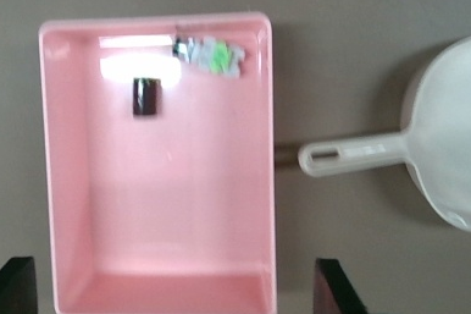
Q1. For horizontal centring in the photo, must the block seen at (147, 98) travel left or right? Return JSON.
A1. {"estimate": "right"}

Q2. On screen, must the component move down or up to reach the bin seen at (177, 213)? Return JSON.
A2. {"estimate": "down"}

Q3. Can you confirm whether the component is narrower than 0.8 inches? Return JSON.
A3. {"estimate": false}

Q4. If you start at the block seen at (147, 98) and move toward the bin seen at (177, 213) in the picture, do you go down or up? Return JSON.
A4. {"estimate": "down"}

